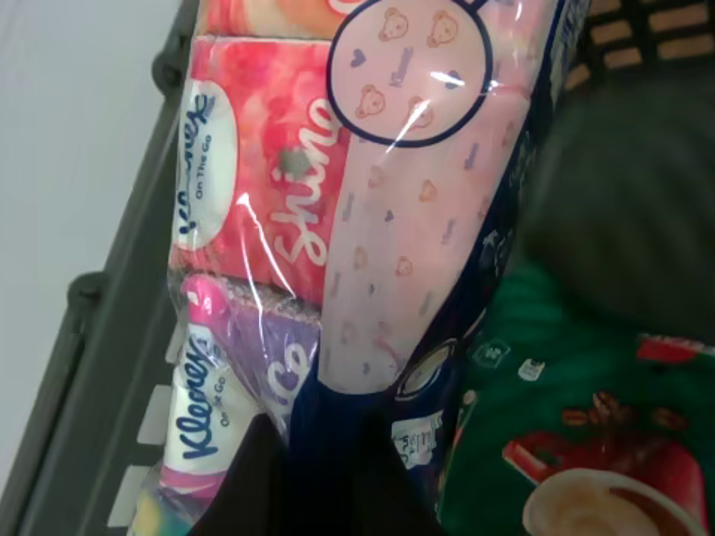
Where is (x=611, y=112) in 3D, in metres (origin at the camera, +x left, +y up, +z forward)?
(-0.159, 0.098, 0.313)

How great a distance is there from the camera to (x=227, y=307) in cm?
8.9

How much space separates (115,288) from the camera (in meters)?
0.19

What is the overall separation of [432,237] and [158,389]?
16.7 cm

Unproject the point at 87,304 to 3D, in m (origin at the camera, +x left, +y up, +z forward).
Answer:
(0.108, -0.015, 0.185)

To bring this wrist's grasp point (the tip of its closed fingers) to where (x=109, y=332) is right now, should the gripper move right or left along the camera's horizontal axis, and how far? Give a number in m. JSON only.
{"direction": "left", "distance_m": 0.092}

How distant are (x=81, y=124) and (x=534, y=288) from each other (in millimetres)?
276

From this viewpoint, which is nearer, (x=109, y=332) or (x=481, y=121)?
(x=481, y=121)

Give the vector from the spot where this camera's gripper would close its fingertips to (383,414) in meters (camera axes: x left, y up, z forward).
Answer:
(-0.012, 0.009, -0.011)

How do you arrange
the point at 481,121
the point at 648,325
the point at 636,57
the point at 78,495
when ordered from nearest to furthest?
the point at 481,121, the point at 78,495, the point at 648,325, the point at 636,57

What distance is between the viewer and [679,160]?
285 millimetres

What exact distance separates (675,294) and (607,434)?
10.6cm

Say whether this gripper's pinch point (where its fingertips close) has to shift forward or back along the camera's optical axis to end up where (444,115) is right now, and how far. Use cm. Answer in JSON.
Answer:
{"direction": "back", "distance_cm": 1.7}

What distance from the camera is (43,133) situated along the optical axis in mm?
247

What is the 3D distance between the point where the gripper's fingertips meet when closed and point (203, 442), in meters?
0.03

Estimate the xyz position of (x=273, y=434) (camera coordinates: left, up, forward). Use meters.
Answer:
(0.014, -0.028, 0.081)

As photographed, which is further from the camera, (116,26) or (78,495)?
(116,26)

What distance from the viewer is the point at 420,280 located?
8.0 cm

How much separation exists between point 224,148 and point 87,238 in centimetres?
23.2

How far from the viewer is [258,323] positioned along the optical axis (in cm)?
8.6

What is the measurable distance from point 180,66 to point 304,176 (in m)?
0.14

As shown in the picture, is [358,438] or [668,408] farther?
[668,408]

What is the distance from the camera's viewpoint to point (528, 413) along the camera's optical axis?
226 millimetres

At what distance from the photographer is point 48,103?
9.63 inches

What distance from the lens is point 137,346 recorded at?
0.20 meters

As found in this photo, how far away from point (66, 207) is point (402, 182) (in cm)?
25.7

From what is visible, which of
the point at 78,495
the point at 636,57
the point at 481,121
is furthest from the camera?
the point at 636,57
